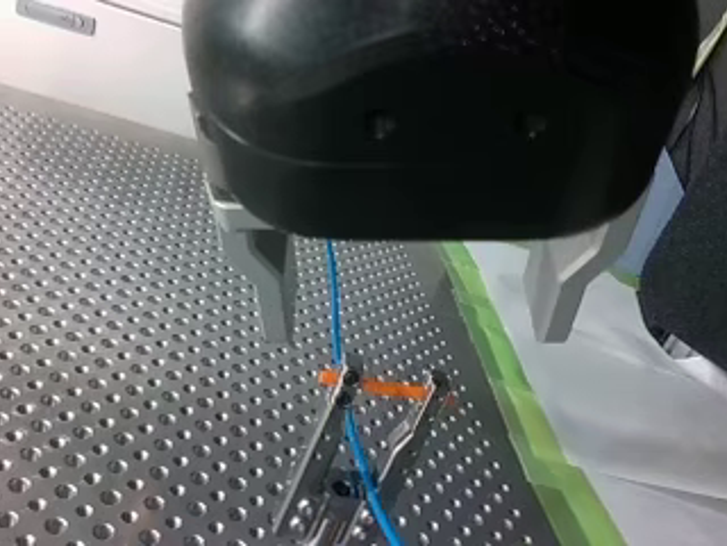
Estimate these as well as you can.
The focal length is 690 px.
Please tell me the depth of the surface at (589,412) as seen from the camera. [centimeters] Answer in JSON.

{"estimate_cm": 56.7}

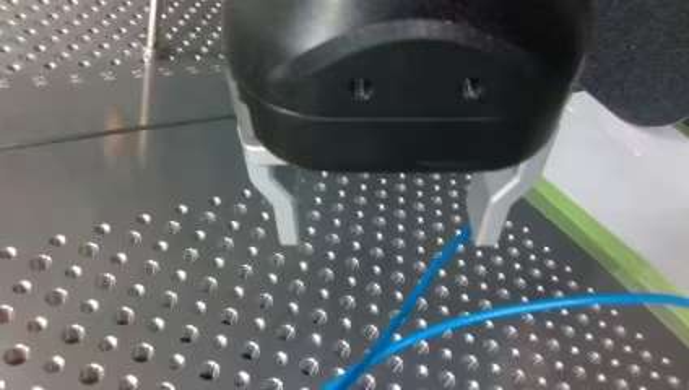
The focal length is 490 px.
Please tell me the depth of the surface at (121,277) as seen from the camera. [centimeters] Answer in JSON.

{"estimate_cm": 22.8}

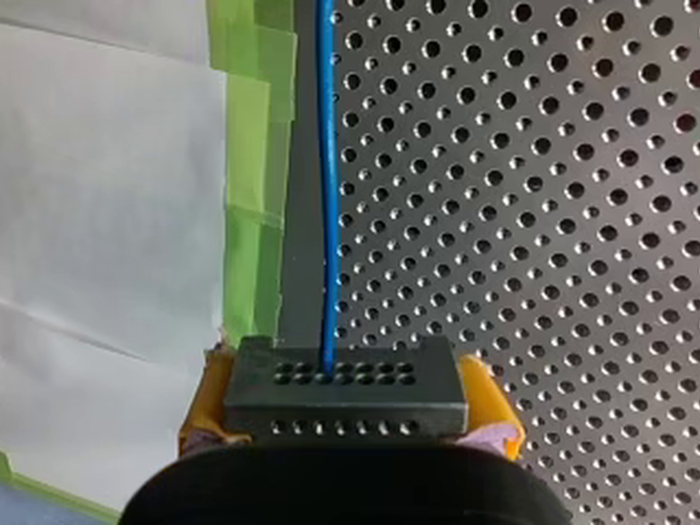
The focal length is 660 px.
Please tell me the depth of the surface at (165,359) as seen from the camera. [centimeters] Answer in JSON.

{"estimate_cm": 50.2}

